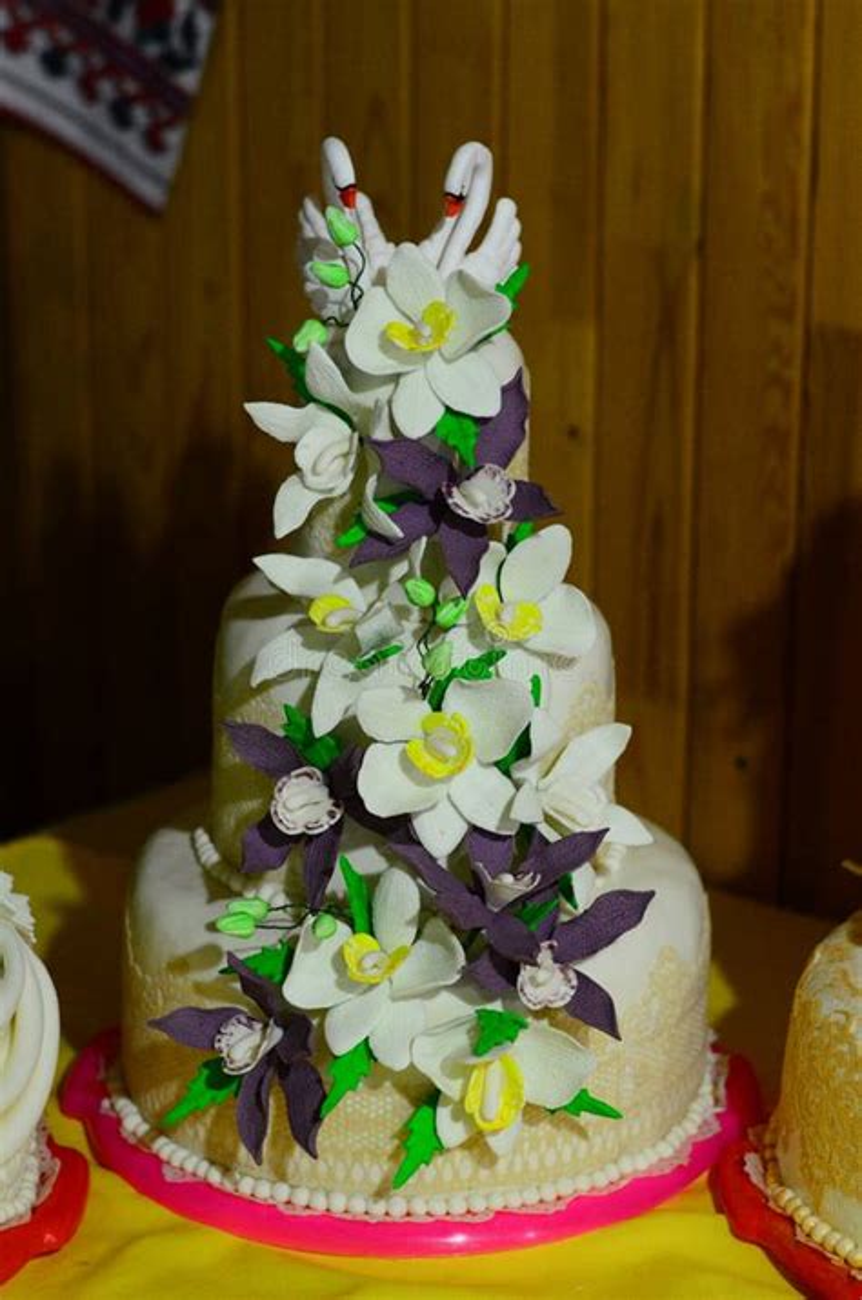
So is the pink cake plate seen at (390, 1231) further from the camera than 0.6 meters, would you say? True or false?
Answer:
True.
